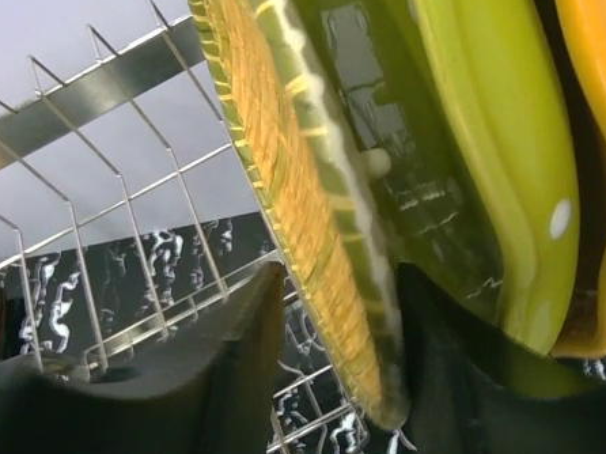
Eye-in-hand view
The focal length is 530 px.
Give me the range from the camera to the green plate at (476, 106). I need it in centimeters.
roughly 7.9 cm
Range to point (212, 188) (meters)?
roughly 0.597 m
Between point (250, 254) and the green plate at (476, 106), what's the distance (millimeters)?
roughly 555 mm
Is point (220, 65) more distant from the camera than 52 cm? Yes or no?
no
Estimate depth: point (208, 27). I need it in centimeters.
roughly 20.7 cm
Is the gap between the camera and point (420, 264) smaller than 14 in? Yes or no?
yes
